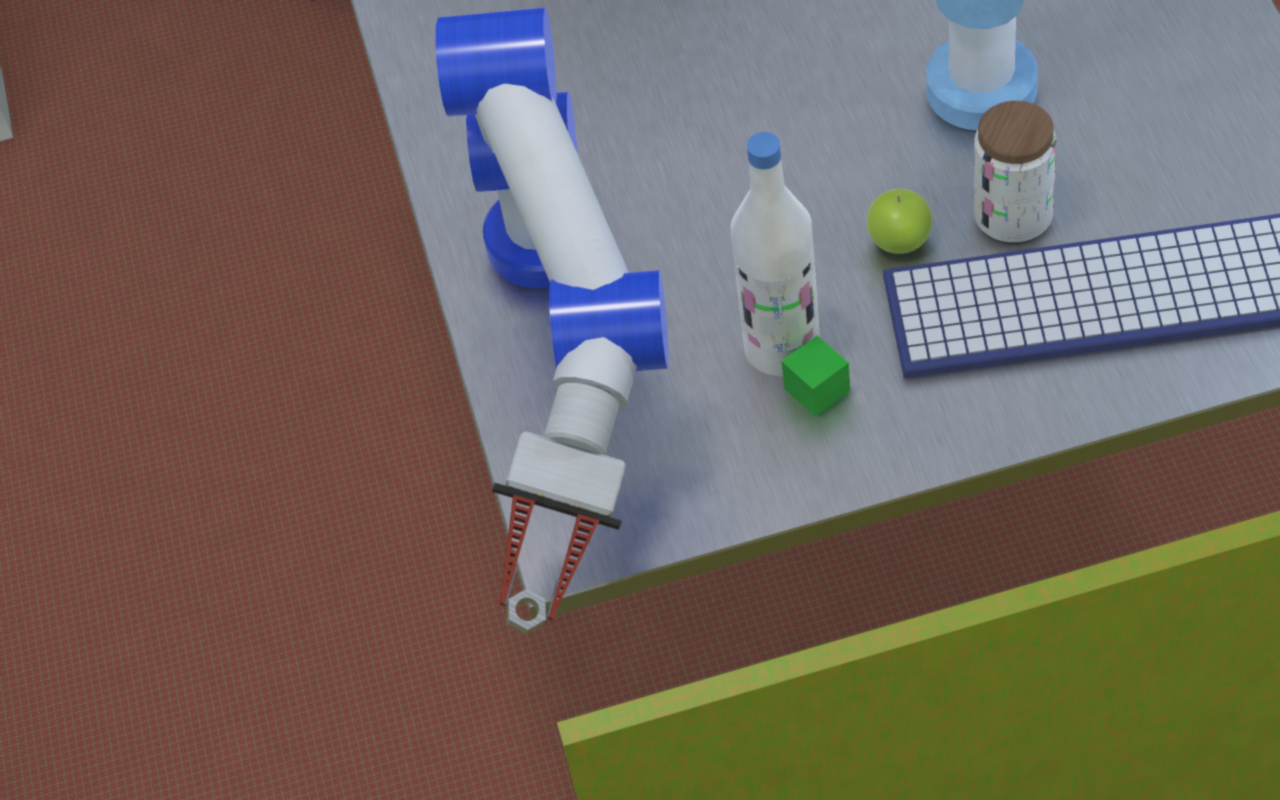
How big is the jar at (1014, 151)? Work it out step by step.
True size ≈ 14.7 cm
Opposite edges: (1012, 241), (1016, 100)
Size in the image = √((1016 - 1012)² + (241 - 100)²) = 141 px
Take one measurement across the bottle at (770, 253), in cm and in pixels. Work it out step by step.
True size ≈ 7.5 cm
Opposite edges: (734, 256), (813, 250)
Size in the image = √((813 - 734)² + (256 - 250)²) = 79 px
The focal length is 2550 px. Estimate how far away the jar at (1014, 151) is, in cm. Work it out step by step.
Depth = focal length · true size / size in the image = 2550 · 14.7 / 141 = 265.9 cm
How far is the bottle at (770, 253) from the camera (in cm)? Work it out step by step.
Depth = focal length · true size / size in the image = 2550 · 7.5 / 79 = 242.1 cm
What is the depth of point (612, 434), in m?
2.49
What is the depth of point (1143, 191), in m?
2.60
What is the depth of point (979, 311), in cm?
251.6
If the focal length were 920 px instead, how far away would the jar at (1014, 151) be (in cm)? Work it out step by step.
Depth = focal length · true size / size in the image = 920 · 14.7 / 141 = 95.9 cm
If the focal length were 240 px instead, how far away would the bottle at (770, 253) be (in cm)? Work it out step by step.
Depth = focal length · true size / size in the image = 240 · 7.5 / 79 = 22.8 cm
